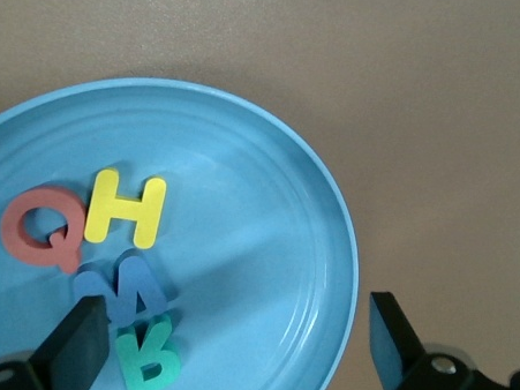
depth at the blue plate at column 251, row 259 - 217 mm
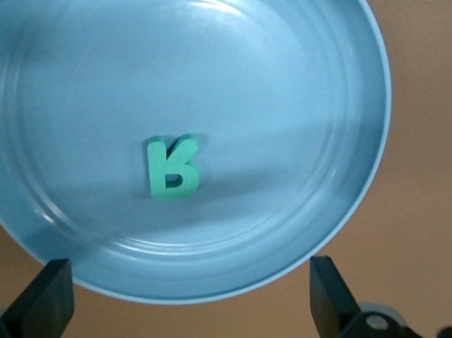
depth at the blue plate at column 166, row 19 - 188 mm
